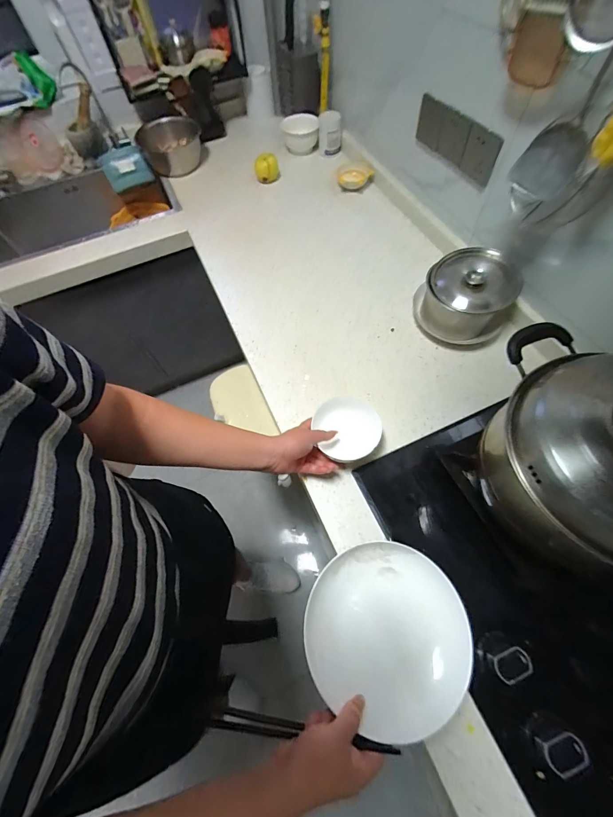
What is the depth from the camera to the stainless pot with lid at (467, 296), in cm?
72.5
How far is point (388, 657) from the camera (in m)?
0.416
